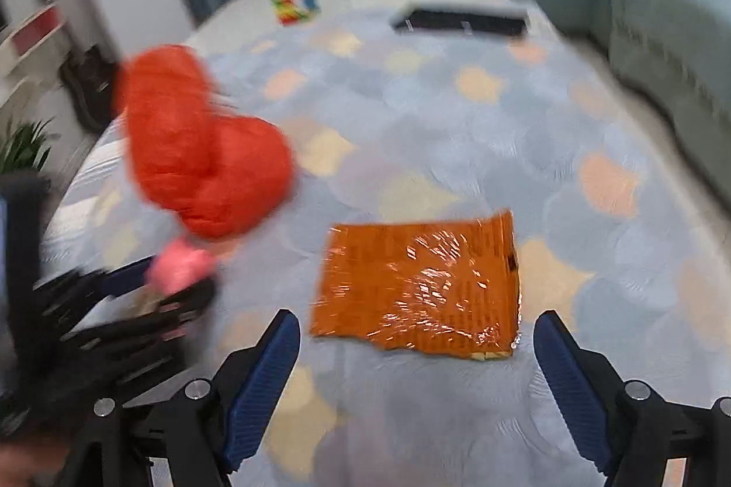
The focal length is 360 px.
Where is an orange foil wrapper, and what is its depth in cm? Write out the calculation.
Location: (421, 288)
Edge pixels: (317, 290), (519, 284)
Apparent size = sqrt((519 - 317)**2 + (290 - 284)**2) = 202 px
Real size ~ 10.8 cm
Distance = focal length * real size / apparent size = 360 * 10.8 / 202 = 19.2 cm
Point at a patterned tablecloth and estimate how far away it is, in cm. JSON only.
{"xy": [450, 431], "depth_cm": 14.3}
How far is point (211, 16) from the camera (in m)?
1.663
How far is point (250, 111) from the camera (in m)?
0.329
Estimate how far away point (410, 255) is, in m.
0.198
